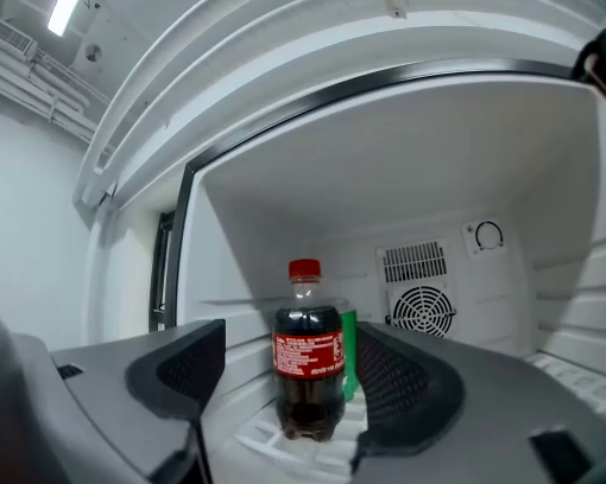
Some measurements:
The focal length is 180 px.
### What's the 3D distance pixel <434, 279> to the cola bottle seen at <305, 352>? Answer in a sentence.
I'd say 20.4 centimeters.

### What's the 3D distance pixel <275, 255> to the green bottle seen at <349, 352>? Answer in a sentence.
I'd say 13.5 centimeters.

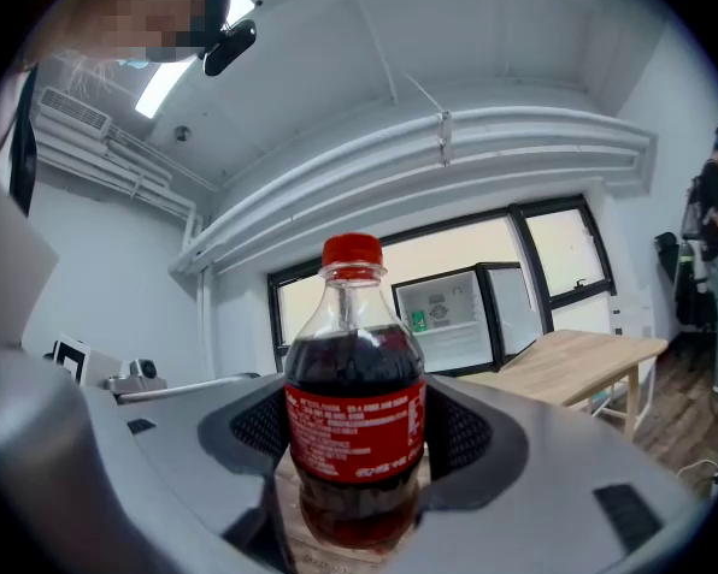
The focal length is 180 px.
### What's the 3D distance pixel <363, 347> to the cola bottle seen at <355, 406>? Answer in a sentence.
I'd say 2.0 centimeters.

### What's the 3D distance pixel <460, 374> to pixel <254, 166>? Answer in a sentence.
I'd say 291.8 centimeters.

